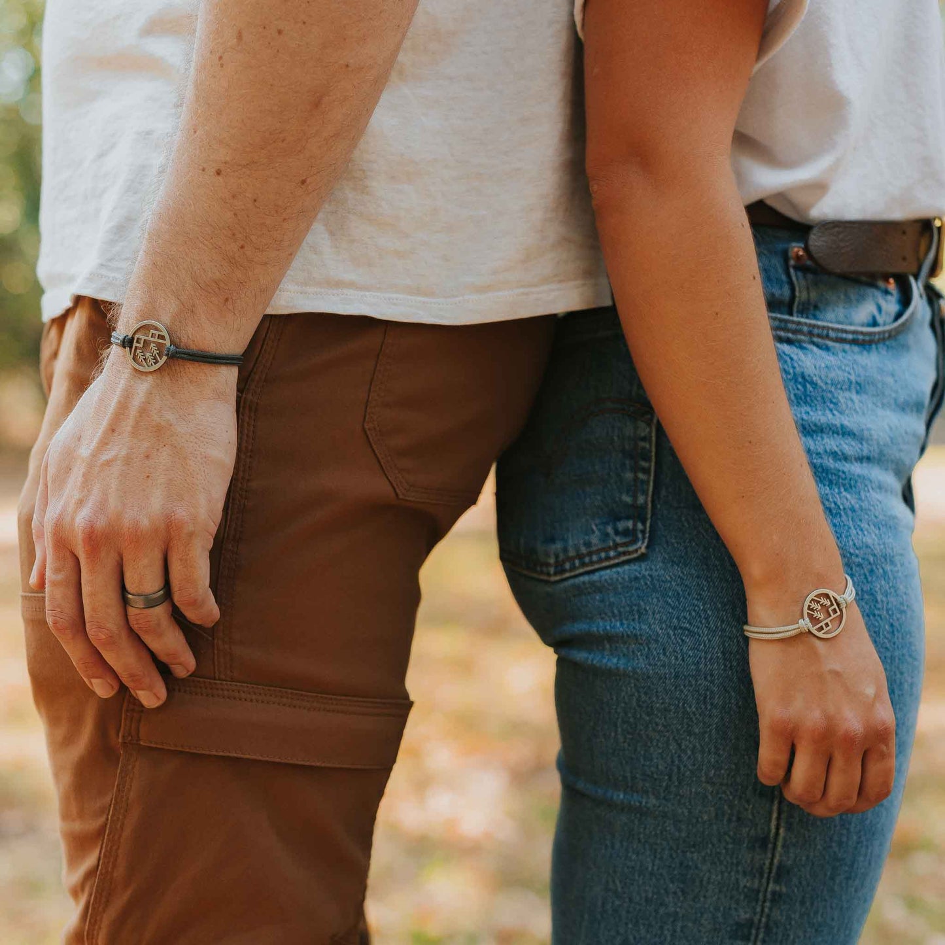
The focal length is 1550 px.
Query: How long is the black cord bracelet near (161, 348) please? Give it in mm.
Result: The length of the black cord bracelet near (161, 348) is about 69 mm.
